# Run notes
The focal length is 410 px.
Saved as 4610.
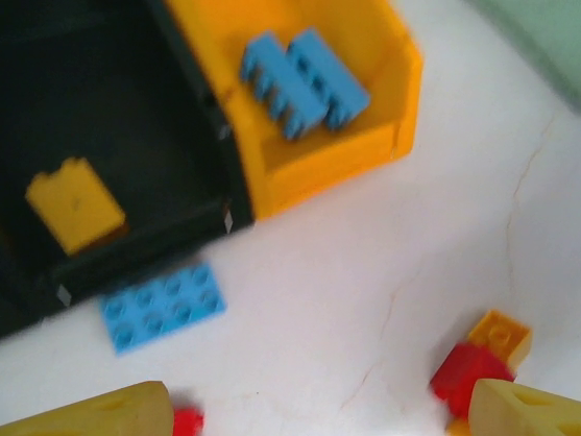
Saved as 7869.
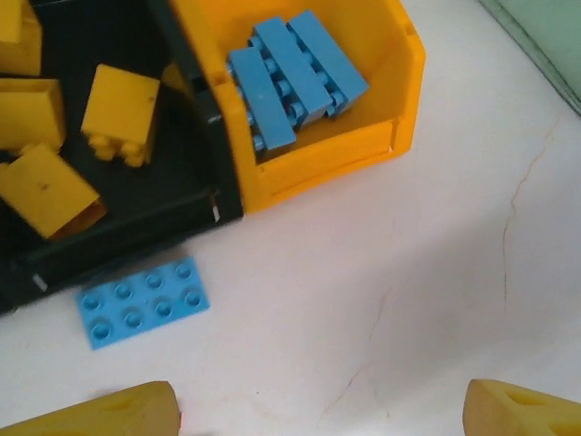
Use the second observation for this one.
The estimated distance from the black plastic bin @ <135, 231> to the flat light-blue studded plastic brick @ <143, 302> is 4 centimetres.
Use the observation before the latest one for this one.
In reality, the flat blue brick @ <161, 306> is 3 centimetres wide.
